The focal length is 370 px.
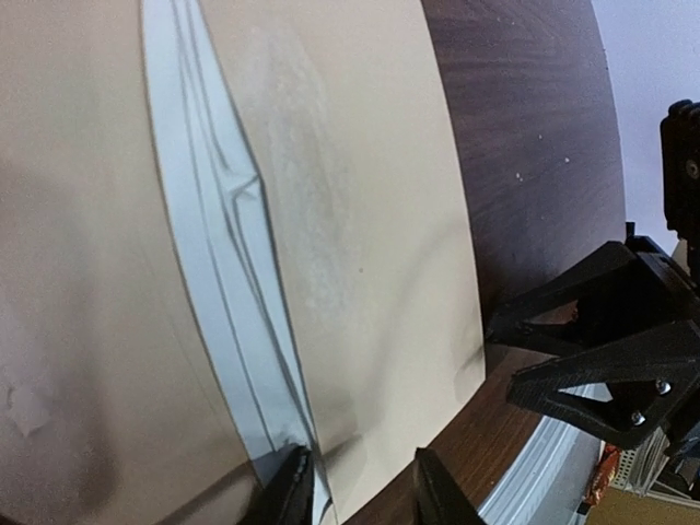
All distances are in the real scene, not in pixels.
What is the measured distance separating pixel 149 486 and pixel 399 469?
9.2 cm

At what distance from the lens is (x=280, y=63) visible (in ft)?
0.259

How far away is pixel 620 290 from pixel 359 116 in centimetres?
14.5

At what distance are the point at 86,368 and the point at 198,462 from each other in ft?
0.112

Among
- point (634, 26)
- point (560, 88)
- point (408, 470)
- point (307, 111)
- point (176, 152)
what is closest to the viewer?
point (176, 152)

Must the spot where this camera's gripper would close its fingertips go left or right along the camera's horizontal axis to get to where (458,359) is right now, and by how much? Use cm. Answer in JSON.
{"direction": "right", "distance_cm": 4.0}

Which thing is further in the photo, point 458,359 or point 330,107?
point 458,359

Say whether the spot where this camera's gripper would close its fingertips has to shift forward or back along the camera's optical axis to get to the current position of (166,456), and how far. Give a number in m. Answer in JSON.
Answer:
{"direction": "back", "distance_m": 0.026}

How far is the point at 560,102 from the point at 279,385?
0.893 ft

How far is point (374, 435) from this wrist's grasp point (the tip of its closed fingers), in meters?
0.021

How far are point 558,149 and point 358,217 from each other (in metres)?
0.197

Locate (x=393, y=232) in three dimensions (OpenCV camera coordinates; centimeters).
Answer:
(1.0, -1.3, 11.1)

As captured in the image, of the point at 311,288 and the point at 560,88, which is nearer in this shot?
the point at 311,288

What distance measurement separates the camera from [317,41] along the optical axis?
8.5cm

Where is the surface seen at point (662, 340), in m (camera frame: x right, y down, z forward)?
(0.112, 0.025, 0.103)

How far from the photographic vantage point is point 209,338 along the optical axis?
0.243 ft

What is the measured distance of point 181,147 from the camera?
0.216ft

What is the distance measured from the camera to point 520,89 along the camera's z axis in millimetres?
176

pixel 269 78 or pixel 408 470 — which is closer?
pixel 269 78

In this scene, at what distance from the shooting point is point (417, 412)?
12.8cm

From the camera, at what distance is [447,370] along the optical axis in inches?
5.50

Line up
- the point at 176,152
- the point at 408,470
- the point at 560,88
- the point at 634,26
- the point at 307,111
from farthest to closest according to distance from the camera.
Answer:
the point at 634,26 → the point at 560,88 → the point at 408,470 → the point at 307,111 → the point at 176,152

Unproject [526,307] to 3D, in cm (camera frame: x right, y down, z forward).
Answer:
(7.3, 1.5, 15.0)

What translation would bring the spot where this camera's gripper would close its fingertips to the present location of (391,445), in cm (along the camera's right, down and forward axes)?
(1.0, 0.7, 2.7)

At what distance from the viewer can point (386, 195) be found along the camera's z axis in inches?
4.23

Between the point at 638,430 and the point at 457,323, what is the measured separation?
99mm

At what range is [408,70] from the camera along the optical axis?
0.362 ft
